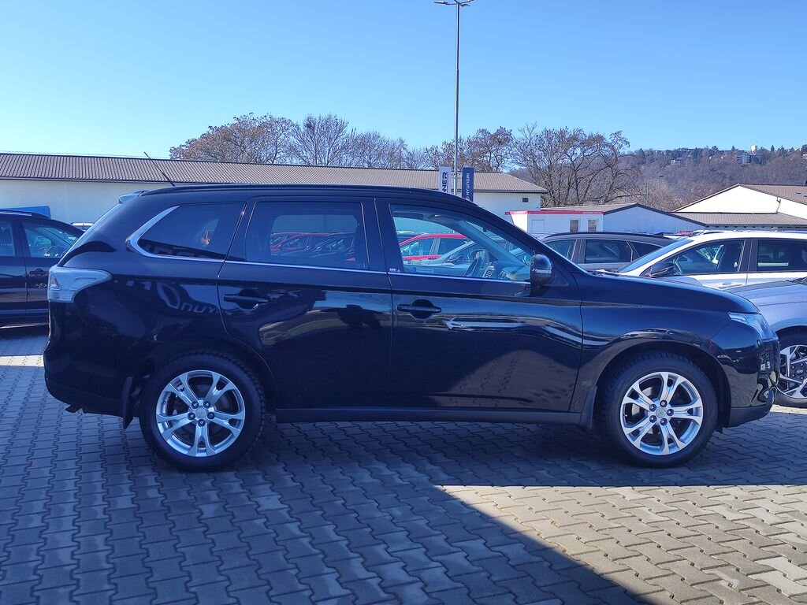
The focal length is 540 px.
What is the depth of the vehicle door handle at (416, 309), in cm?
299.1
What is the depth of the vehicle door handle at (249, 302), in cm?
294.3
